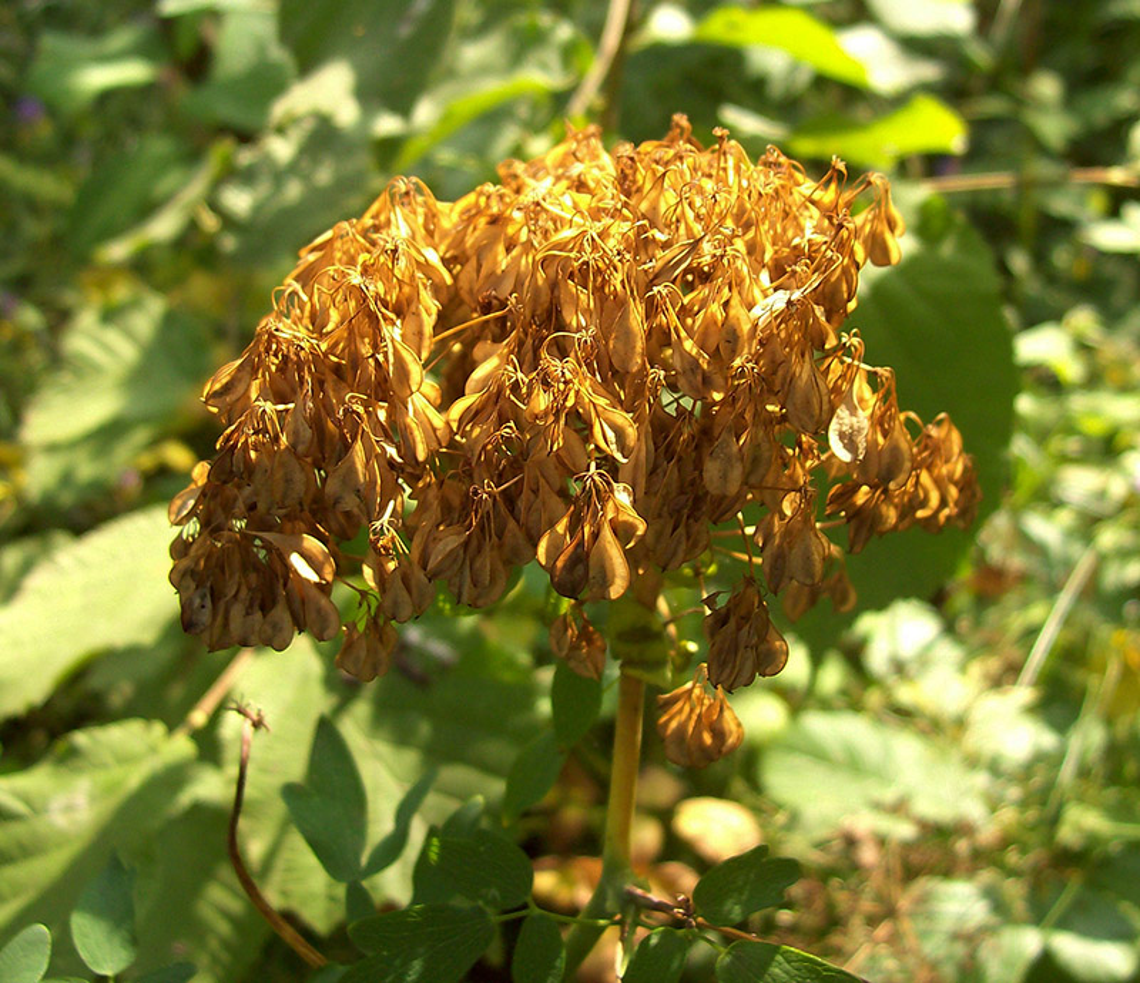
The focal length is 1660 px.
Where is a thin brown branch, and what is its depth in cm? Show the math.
Location: (238, 861)
Opposite edges: (238, 707), (307, 963)
Size in pixels = √((307 − 238)² + (963 − 707)²) = 265 px
True size ≈ 4.0 cm
Distance = focal length × true size ÷ size in pixels = 1660 × 4.0 ÷ 265 = 25.1 cm
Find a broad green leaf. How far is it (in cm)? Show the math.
Location: (938, 379)
Opposite edges: (916, 593), (951, 217)
Size in pixels = √((951 − 916)² + (593 − 217)²) = 378 px
True size ≈ 7.4 cm
Distance = focal length × true size ÷ size in pixels = 1660 × 7.4 ÷ 378 = 32.5 cm
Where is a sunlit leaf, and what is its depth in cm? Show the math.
Location: (884, 134)
Opposite edges: (785, 144), (965, 126)
Size in pixels = √((965 − 785)² + (144 − 126)²) = 181 px
True size ≈ 4.1 cm
Distance = focal length × true size ÷ size in pixels = 1660 × 4.1 ÷ 181 = 37.6 cm
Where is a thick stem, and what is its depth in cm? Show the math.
Location: (614, 825)
Opposite edges: (572, 979), (640, 680)
Size in pixels = √((640 − 572)² + (979 − 680)²) = 307 px
True size ≈ 4.5 cm
Distance = focal length × true size ÷ size in pixels = 1660 × 4.5 ÷ 307 = 24.3 cm
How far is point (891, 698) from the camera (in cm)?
40.0
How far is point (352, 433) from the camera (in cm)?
21.7
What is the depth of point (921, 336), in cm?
32.6
